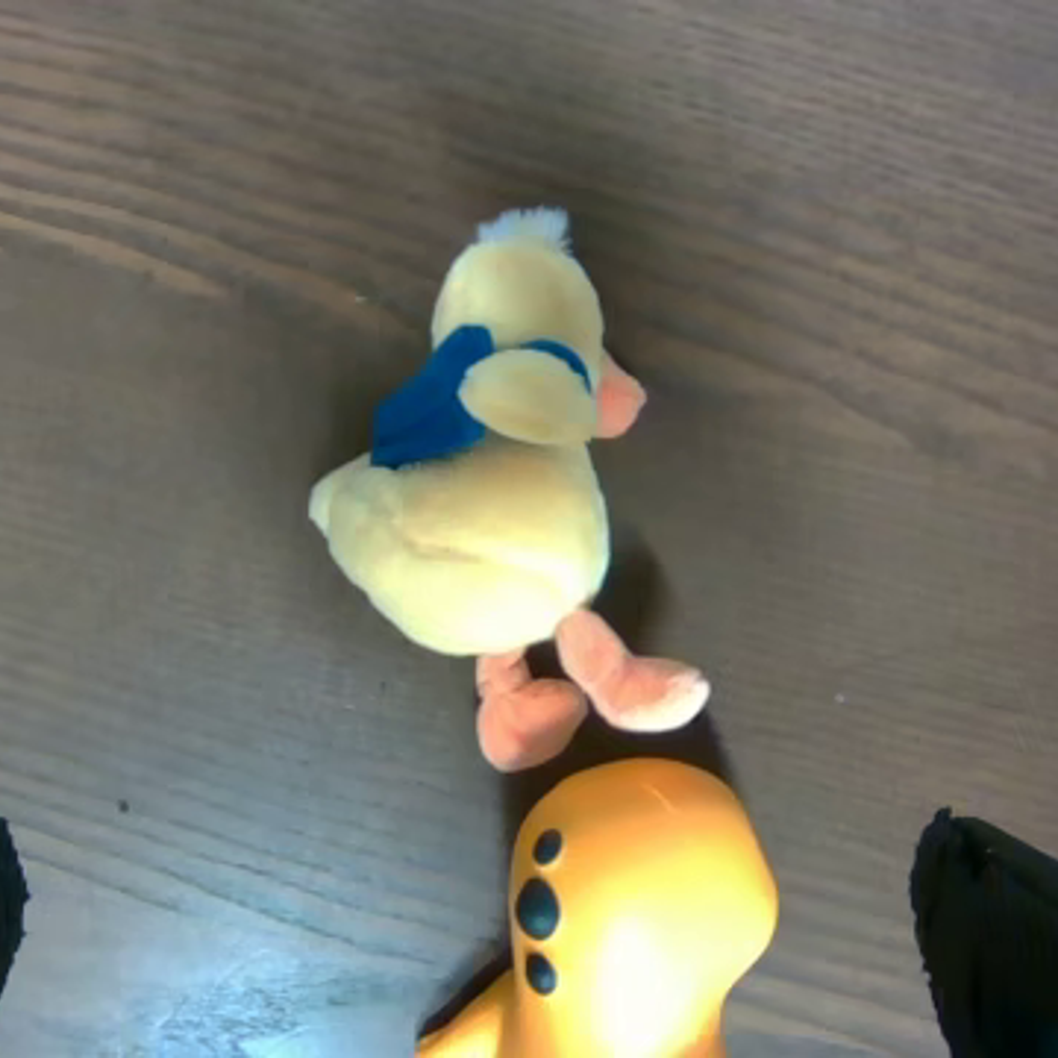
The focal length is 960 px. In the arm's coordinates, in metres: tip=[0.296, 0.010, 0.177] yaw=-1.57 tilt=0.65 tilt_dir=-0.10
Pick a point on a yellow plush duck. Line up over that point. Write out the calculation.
Yellow plush duck: pixel (459, 515)
Going straight down, the gripper lands at: (401, 770)
Gap right in the image: about 0.011 m
Gap up in the image: about 0.062 m
Image right, in the arm's axes = (cos(yaw), sin(yaw)) = (cos(-1.57), sin(-1.57)) = (0.001, -1.000)
Image up, in the arm's axes = (-sin(yaw), cos(yaw)) = (1.000, 0.001)
Move = gap right * image right + gap up * image up = 0.011 * (0.001, -1.000) + 0.062 * (1.000, 0.001) = (0.062, -0.011) m
Goal = tip + move = (0.296, 0.010) + (0.062, -0.011) = (0.358, -0.001) m
Distance to move = sqrt(0.062^2 + (-0.011)^2) = 0.063 m
Lined up before moving (within 0.02 m)? 0.063 >= 0.02, so no
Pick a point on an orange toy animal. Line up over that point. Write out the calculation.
Orange toy animal: pixel (642, 883)
Going straight down, the gripper lands at: (401, 770)
Gap right in the image: about 0.054 m
Gap up in the image: about -0.022 m
Image right, in the arm's axes = (cos(yaw), sin(yaw)) = (cos(-1.57), sin(-1.57)) = (0.001, -1.000)
Image up, in the arm's axes = (-sin(yaw), cos(yaw)) = (1.000, 0.001)
Move = gap right * image right + gap up * image up = 0.054 * (0.001, -1.000) + (-0.022) * (1.000, 0.001) = (-0.022, -0.054) m
Goal = tip + move = (0.296, 0.010) + (-0.022, -0.054) = (0.274, -0.044) m
Distance to move = sqrt((-0.022)^2 + (-0.054)^2) = 0.058 m
Lined up before moving (within 0.02 m)? 0.058 >= 0.02, so no
